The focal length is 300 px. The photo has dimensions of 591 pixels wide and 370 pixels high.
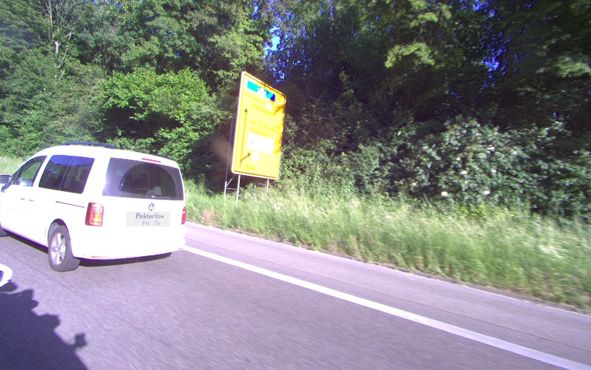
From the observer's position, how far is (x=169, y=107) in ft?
57.8

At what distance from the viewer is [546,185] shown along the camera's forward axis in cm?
977

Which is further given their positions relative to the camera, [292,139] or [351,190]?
[292,139]

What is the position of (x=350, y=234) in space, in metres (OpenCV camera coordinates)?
(1.44, 1.07, 8.20)

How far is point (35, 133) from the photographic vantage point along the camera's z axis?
27682 millimetres

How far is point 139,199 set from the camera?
372 cm

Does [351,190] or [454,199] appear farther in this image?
[351,190]

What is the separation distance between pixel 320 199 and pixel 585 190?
8521 mm

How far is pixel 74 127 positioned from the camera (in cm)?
2473

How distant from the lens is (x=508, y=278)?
6.44 meters

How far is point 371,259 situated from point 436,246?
1.58m

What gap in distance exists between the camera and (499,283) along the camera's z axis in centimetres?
640

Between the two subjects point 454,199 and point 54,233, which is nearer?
point 54,233

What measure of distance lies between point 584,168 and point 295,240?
864 cm

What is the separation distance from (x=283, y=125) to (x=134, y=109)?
10.2 meters

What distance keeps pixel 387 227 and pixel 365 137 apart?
614 cm

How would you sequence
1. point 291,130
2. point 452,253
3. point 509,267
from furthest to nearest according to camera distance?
point 291,130
point 452,253
point 509,267

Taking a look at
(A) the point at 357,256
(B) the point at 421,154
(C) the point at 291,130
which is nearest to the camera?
(A) the point at 357,256

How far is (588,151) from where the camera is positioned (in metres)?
10.00

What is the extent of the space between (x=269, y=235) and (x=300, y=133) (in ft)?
27.1

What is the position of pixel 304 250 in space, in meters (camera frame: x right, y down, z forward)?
(0.21, 1.55, 8.55)

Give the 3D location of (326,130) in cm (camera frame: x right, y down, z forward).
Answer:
(142, -293, 1484)

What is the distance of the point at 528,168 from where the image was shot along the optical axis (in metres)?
10.3
